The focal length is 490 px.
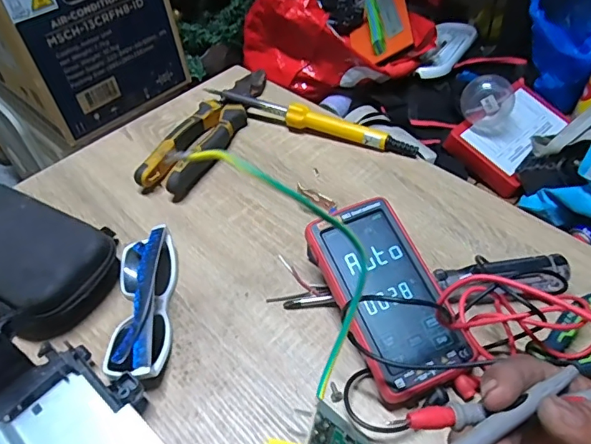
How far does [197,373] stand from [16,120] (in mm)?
923

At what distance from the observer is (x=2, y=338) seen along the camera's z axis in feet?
1.023

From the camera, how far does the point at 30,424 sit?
322 mm

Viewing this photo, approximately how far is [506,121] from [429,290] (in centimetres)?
70.1

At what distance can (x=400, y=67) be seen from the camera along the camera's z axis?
1.000m

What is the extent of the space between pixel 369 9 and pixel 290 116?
2.150 feet

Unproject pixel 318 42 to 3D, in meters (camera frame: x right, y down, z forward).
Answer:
(0.045, -0.355, 0.970)

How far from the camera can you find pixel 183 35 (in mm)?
1096

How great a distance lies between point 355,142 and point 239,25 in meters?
0.693

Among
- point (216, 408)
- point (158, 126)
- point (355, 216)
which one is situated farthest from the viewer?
point (158, 126)

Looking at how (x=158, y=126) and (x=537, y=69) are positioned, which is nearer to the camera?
(x=158, y=126)

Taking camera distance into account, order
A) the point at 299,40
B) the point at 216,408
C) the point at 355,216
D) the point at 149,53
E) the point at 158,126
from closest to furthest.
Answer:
1. the point at 216,408
2. the point at 355,216
3. the point at 158,126
4. the point at 149,53
5. the point at 299,40

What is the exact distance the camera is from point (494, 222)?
0.454 meters

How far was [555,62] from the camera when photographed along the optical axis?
0.964m

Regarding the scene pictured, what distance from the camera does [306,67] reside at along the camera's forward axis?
1048 millimetres

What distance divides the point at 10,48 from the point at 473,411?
841 millimetres

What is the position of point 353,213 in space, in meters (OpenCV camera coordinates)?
(0.047, -0.007, 0.399)

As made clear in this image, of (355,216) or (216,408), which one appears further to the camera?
(355,216)

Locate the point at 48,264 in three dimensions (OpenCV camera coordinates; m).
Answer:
(-0.200, 0.034, 0.400)

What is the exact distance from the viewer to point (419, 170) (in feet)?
1.676

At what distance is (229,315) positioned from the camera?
41.1cm

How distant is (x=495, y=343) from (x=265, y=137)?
0.332 meters

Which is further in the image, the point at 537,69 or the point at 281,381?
the point at 537,69
